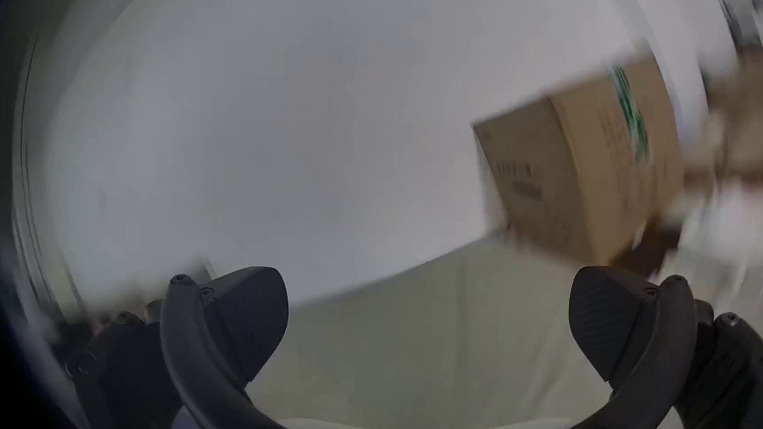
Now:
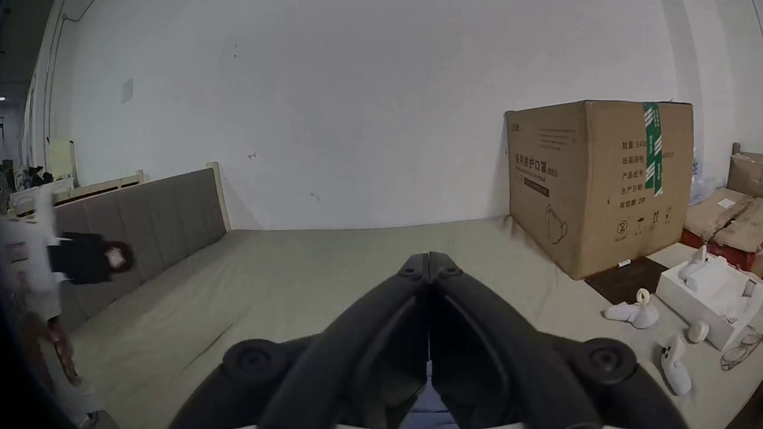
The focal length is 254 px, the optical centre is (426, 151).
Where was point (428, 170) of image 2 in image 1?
[415, 206]
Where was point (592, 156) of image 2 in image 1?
[574, 146]
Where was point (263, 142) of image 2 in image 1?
[244, 225]
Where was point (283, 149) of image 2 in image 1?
[265, 227]
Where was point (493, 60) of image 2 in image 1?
[445, 77]
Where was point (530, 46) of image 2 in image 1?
[477, 52]
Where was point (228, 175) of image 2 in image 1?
[217, 265]
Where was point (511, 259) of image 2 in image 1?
[525, 269]
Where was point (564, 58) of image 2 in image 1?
[513, 53]
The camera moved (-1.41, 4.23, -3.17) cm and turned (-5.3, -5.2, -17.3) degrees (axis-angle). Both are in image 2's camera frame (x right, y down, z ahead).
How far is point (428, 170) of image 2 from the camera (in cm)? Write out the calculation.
In image 1: (415, 206)
Lens distortion: small
Corrected for the turn = (415, 206) rotated by (5.3, 5.2, 17.3) degrees = (426, 180)
Disparity in y = 180 − 170 = 10 px
Pixels from centre = 180 − 151 = 29 px
Depth = (focal length × move down − pixels from centre × move ahead) / disparity = (254 × 4.23 − 29 × (-3.17)) / 10 = (1074.42 − (-91.93)) / 10 = 1166.35 / 10 = 116.6 cm
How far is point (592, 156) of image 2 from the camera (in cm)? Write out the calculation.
In image 1: (574, 146)
Lens distortion: too large to triangulate
Depth by eye ≈ 54.9 cm
